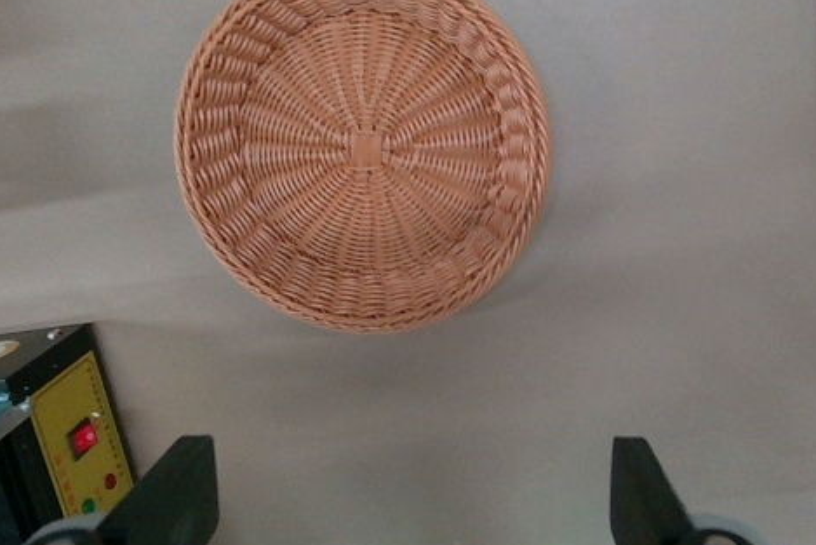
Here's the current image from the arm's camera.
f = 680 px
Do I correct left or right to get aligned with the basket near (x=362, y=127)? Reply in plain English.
To line up with the basket near (x=362, y=127), the gripper must shift left.
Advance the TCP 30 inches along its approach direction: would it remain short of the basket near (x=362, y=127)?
nope
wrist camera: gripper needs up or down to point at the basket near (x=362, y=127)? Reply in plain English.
For the fingers to point right at the basket near (x=362, y=127), the wrist-cam view says move up.
